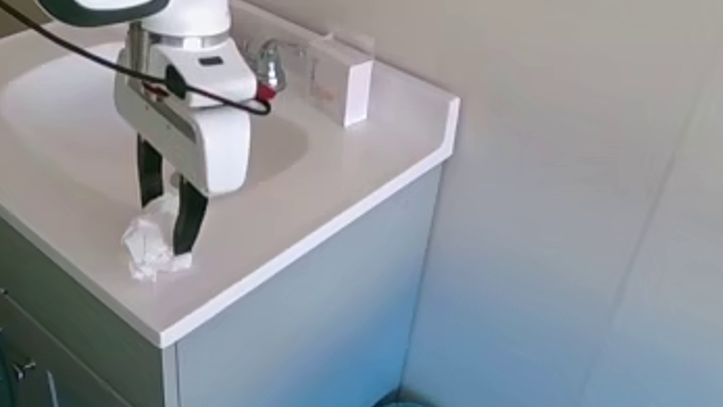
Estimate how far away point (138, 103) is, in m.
0.78
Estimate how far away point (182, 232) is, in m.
0.77
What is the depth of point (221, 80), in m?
0.67
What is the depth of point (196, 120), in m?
0.67
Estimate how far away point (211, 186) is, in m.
0.69
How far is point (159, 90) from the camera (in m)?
0.72
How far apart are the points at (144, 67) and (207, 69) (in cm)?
6.2
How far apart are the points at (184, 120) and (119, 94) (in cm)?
13.1
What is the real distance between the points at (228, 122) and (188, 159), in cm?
5.8
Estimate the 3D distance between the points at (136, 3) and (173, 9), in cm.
4.4
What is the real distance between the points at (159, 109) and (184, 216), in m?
0.10
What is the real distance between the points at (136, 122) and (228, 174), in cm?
14.5
